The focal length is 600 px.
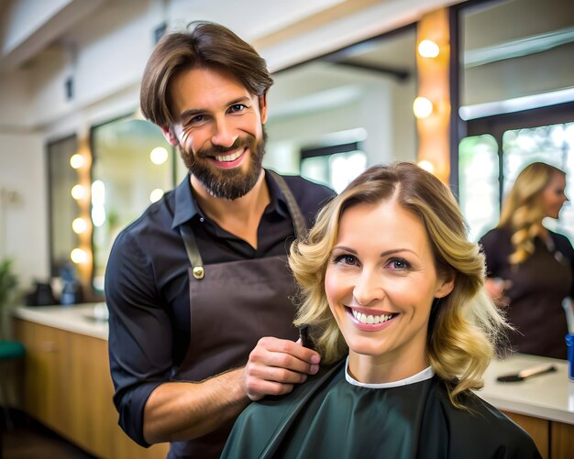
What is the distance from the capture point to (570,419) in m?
1.63

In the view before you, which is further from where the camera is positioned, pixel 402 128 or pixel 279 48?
pixel 402 128

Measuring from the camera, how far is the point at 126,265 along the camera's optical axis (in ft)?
5.08

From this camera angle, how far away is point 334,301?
1.24 meters

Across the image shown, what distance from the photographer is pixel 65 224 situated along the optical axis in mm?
5543

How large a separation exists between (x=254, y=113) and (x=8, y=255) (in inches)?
187

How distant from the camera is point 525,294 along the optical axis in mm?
2721

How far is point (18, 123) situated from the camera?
5590mm

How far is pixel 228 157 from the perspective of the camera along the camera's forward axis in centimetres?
147

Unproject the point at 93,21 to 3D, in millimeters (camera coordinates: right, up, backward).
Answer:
(-1455, 1569, -4500)

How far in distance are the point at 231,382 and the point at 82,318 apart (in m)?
3.21

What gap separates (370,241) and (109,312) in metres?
0.80

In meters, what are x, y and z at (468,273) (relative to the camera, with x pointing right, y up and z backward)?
(0.37, -0.09, -1.23)

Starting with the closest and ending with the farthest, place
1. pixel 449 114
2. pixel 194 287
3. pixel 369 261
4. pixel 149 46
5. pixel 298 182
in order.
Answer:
pixel 369 261
pixel 194 287
pixel 298 182
pixel 449 114
pixel 149 46

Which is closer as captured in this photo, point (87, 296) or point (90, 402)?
point (90, 402)

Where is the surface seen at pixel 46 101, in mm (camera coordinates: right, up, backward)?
(-2173, 1159, -5391)

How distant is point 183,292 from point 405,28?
64.5 inches

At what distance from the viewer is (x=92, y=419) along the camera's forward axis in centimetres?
391

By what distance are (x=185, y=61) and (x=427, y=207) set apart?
69cm

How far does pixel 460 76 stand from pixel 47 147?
4.45m

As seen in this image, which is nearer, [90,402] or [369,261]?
[369,261]

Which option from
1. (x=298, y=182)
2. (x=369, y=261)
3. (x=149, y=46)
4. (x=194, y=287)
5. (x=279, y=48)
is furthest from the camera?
(x=149, y=46)

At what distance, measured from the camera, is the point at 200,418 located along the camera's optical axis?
1.44 meters
